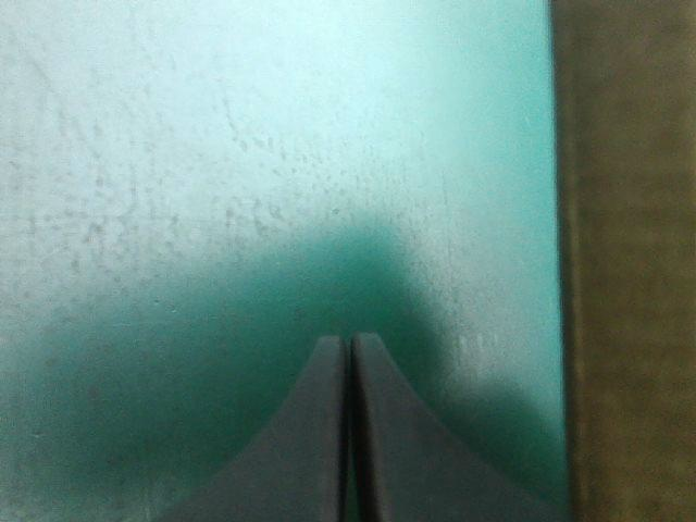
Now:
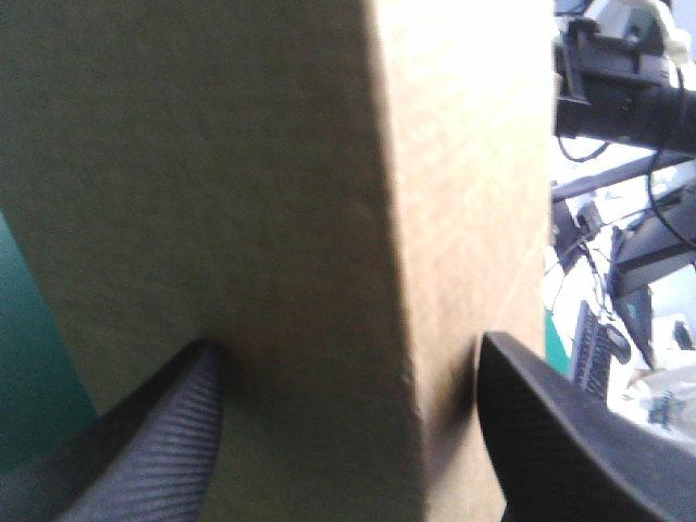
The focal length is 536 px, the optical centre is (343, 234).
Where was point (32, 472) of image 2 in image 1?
on the gripper
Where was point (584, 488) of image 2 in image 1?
on the gripper
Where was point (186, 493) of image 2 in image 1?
on the gripper
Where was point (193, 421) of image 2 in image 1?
on the gripper
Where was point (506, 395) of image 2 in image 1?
on the gripper
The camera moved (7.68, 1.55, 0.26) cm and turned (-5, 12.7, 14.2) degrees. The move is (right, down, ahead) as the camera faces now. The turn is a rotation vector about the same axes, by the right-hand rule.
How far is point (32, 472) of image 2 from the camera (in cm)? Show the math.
In image 1: it moves with the camera, so can't triangulate
Depth ≈ 7.0 cm
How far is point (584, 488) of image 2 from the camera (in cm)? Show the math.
In image 1: it moves with the camera, so can't triangulate
Depth ≈ 7.2 cm
